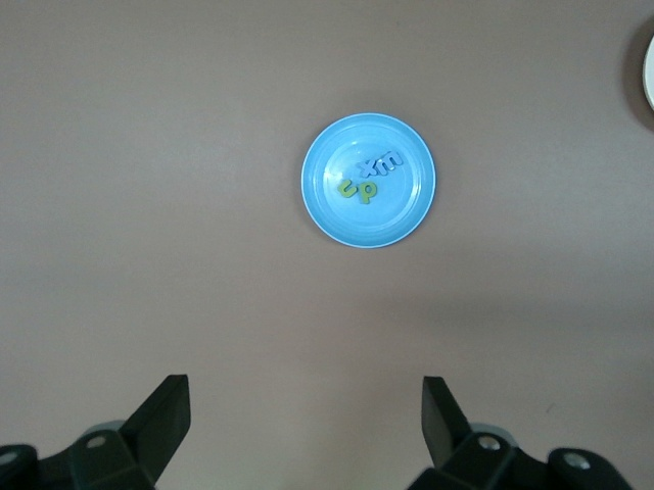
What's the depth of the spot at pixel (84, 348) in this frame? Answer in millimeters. around 671 mm
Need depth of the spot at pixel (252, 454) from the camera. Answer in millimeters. around 682 mm
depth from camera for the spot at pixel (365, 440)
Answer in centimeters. around 66.8 cm
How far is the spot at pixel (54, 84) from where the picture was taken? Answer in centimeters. around 61.7 cm
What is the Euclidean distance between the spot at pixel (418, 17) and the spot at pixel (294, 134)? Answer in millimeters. around 249 mm
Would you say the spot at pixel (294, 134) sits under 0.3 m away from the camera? nope
